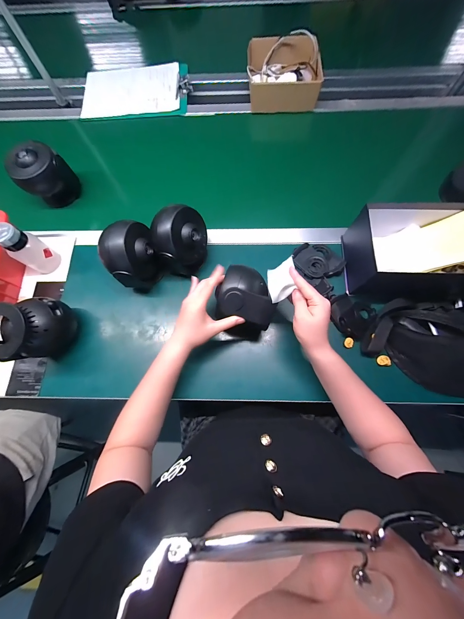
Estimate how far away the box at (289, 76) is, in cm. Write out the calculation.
Edge pixels: (295, 29), (295, 112)
True size ≈ 23.9 cm
Size in the image = 112 - 29 = 83 px
Focal length ≈ 230 px
Depth = focal length * true size / size in the image = 230 * 23.9 / 83 = 66.2 cm
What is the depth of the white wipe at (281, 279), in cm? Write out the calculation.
Edge pixels: (291, 256), (272, 303)
True size ≈ 8.5 cm
Size in the image = sqrt((291 - 272)^2 + (303 - 256)^2) = 51 px
Depth = focal length * true size / size in the image = 230 * 8.5 / 51 = 38.3 cm
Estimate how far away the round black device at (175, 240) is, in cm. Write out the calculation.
Edge pixels: (180, 204), (180, 276)
True size ≈ 14.9 cm
Size in the image = 276 - 204 = 72 px
Depth = focal length * true size / size in the image = 230 * 14.9 / 72 = 47.6 cm
